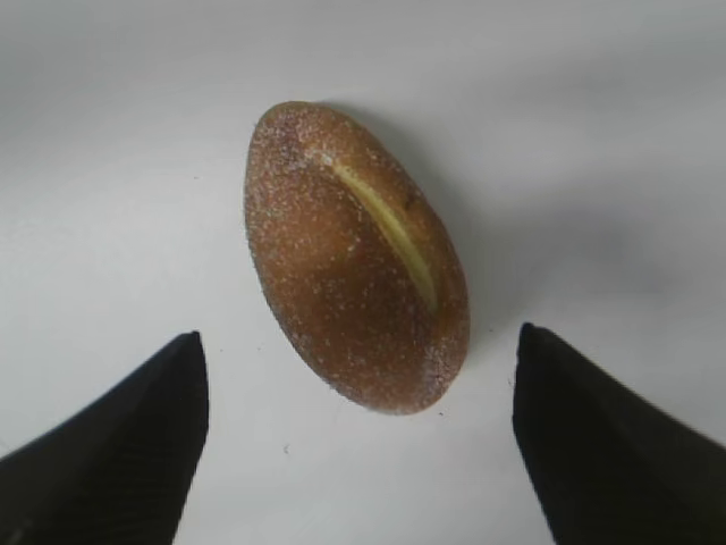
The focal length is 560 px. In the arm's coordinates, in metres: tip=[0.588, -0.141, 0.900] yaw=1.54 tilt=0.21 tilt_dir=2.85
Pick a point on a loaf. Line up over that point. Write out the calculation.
Loaf: at (355, 256)
Where the gripper would land: (349, 305)
Offset right in the image ≈ 0.002 m
Offset up in the image ≈ 0.014 m
Image right, in the arm's axes = (cos(yaw), sin(yaw)) = (cos(1.54), sin(1.54)) = (0.031, 1.000)
Image up, in the arm's axes = (-sin(yaw), cos(yaw)) = (-1.000, 0.031)
Move = offset right × image right + offset up × image up = 0.002 × (0.031, 1.000) + 0.014 × (-1.000, 0.031) = (-0.014, 0.002) m
Goal = tip + move = (0.588, -0.141) + (-0.014, 0.002) = (0.574, -0.139) m
Length of the move = √((-0.014)² + 0.002²) = 0.014 m
Lined up before moving (within 0.02 m)? 0.014 < 0.02, so yes
